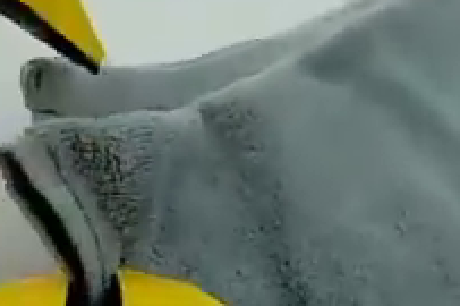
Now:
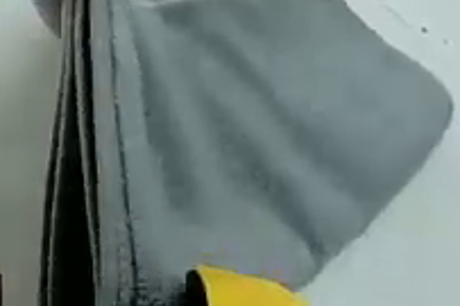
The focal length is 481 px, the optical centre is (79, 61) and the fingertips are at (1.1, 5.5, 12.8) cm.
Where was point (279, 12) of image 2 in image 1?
[438, 15]
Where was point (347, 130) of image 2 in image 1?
out of view
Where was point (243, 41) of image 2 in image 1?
[413, 77]
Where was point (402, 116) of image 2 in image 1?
out of view
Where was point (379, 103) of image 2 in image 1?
out of view
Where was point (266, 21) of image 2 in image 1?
[422, 31]
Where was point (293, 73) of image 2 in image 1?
out of view
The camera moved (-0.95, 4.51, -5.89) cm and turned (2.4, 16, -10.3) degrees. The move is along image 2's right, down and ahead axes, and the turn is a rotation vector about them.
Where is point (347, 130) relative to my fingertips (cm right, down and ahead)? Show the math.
Match in image 1: out of view, so can't triangulate
Depth ≈ 23.1 cm
Right of the camera ≈ 14.6 cm
Down from the camera ≈ 3.8 cm
Offset = (right, down, depth) - fingertips = (14.6, 3.8, 23.1) - (1.1, 5.5, 12.8) = (13.5, -1.7, 10.3) cm
Would the fingertips close on that exact spot? no
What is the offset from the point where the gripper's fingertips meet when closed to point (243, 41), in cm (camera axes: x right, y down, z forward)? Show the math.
Match in image 1: (413, 77)
Lens distortion: too large to triangulate
Depth ≈ 26.4 cm
Right of the camera ≈ 9.4 cm
Down from the camera ≈ -1.1 cm
Offset = (right, down, depth) - fingertips = (9.4, -1.1, 26.4) - (1.1, 5.5, 12.8) = (8.3, -6.6, 13.6) cm
Would the fingertips close on that exact spot? no
